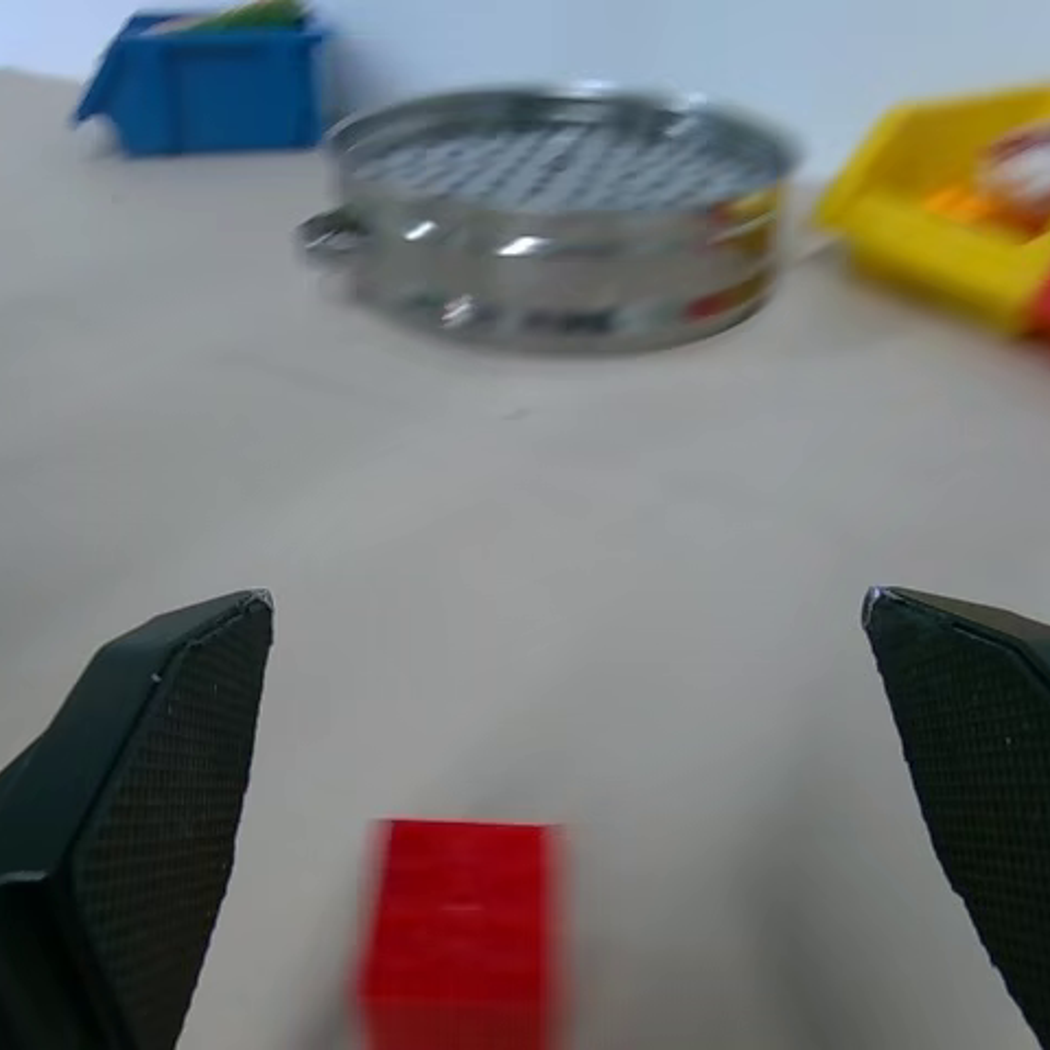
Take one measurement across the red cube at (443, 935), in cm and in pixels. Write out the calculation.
True size ≈ 2.7 cm
Edges: (370, 935), (552, 935)
Apparent size = 552 - 370 = 182 px
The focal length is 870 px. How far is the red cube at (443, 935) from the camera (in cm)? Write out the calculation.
Distance from the camera = focal length · true size / apparent size = 870 · 2.7 / 182 = 12.9 cm
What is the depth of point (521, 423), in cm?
32.1
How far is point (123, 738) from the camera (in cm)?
6.6
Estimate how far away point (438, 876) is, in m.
0.133
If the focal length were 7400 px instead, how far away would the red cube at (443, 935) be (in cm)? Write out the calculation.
Distance from the camera = focal length · true size / apparent size = 7400 · 2.7 / 182 = 109.8 cm
